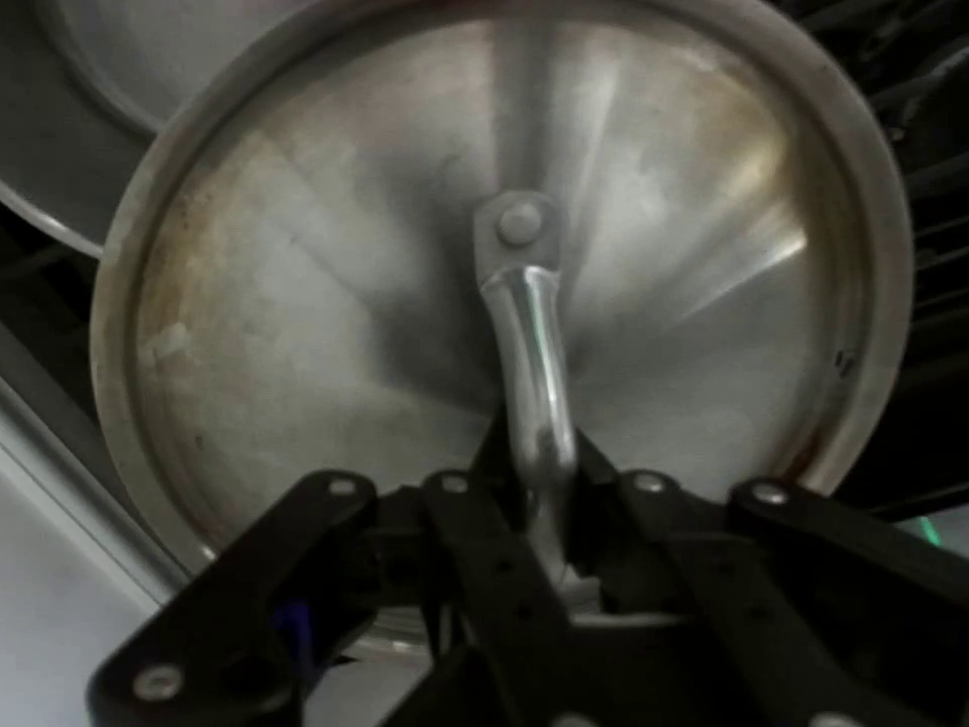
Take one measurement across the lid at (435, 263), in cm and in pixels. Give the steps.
Physical span ≈ 17.5 cm
Edges: (95, 304), (906, 208)
Apparent span = sqrt((906 - 95)^2 + (304 - 208)^2) = 817 px
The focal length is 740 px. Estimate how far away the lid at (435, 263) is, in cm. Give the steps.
Depth = focal length * physical span / apparent span = 740 * 17.5 / 817 = 15.9 cm
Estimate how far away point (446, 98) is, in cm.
14.7
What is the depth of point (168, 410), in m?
0.17
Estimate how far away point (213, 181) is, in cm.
15.5
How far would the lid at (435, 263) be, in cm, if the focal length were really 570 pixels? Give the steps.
Depth = focal length * physical span / apparent span = 570 * 17.5 / 817 = 12.2 cm
